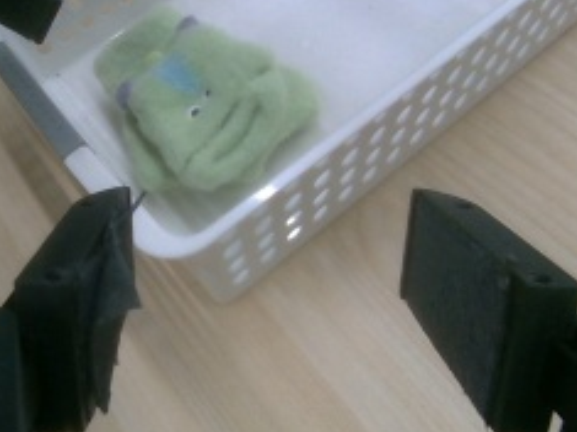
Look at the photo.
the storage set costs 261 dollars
**Question:** How far away does the spot at x=205, y=109 sit from the point where this was shot? Reply in plain English.
**Answer:** That's 24.6 centimeters.

**Question:** What is the distance between the camera and pixel x=553, y=138? Reply in plain English.
**Answer:** About 27.5 centimeters.

**Question:** Please tell me the depth of pixel x=271, y=335 as seen from the camera. Reply in plain English.
**Answer:** The camera is 23.9 centimeters from pixel x=271, y=335.

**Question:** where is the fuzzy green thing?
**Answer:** in the white basket

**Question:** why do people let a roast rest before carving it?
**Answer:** resting helps the meat hold on to its juices when it's cut.

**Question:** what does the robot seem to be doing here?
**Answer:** it seems to be picking up or putting away a soft item at a basket.

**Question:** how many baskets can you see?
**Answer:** one basket

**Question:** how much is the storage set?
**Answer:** the storage set costs 261 dollars.

